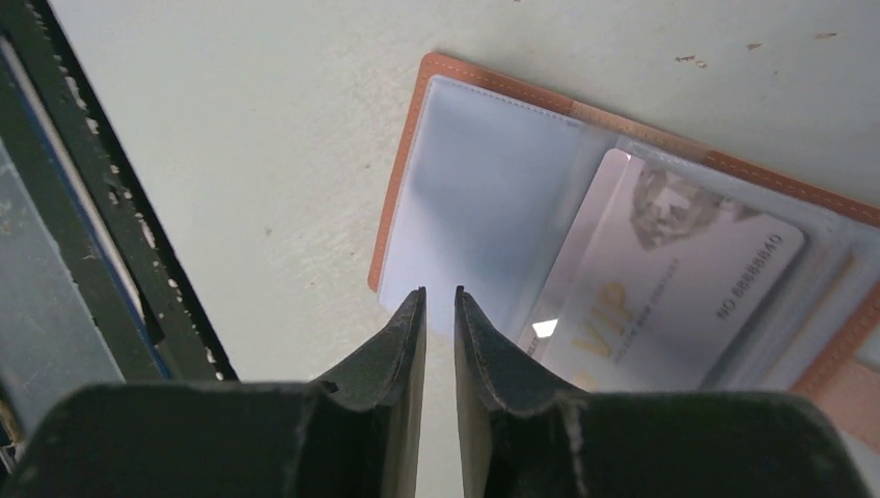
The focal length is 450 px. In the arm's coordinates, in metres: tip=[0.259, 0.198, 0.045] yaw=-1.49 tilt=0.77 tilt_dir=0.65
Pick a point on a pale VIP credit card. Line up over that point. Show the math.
Pale VIP credit card: pixel (664, 280)
Going straight down, the gripper lands at: (468, 279)
Error right in the picture ≈ 0.066 m
Error up in the picture ≈ 0.015 m
Picture right, in the arm's axes = (cos(yaw), sin(yaw)) = (cos(-1.49), sin(-1.49)) = (0.081, -0.997)
Picture up, in the arm's axes = (-sin(yaw), cos(yaw)) = (0.997, 0.081)
Move = error right × picture right + error up × picture up = 0.066 × (0.081, -0.997) + 0.015 × (0.997, 0.081) = (0.020, -0.065) m
New position = tip + move = (0.259, 0.198) + (0.020, -0.065) = (0.279, 0.133) m
Distance to move = √(0.020² + (-0.065)²) = 0.068 m
Lined up to begin with (within 0.02 m)? 0.068 ≥ 0.02, so no
